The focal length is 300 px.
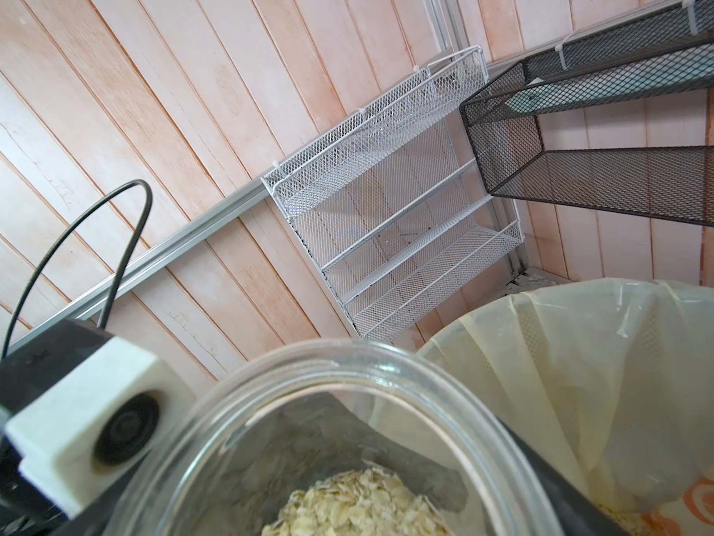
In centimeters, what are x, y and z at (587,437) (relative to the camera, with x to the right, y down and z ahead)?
(19.5, 13.4, 26.6)

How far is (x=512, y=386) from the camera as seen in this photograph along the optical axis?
9.93 inches

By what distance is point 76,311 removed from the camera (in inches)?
16.83

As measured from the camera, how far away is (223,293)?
1.676 feet

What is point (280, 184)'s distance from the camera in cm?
38.3

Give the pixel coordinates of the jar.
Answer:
[348, 371]

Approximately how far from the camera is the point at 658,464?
0.256 m

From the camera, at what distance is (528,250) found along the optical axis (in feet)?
2.197

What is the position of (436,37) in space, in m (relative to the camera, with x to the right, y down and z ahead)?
(0.136, -0.369, 0.517)

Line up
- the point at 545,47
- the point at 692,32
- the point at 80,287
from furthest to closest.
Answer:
the point at 80,287 → the point at 545,47 → the point at 692,32

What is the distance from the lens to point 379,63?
49.7 centimetres

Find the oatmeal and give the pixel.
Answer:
(357, 505)

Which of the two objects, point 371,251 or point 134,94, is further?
point 371,251

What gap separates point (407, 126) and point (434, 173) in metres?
0.156

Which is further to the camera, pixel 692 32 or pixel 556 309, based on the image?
pixel 692 32

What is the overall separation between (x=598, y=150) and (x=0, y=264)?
82.2cm

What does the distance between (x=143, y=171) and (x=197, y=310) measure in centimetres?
21.9

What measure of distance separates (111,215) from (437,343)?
1.585 feet

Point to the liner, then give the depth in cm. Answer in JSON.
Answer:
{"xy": [603, 394], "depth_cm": 25.1}

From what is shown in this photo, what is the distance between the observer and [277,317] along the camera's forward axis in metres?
0.557
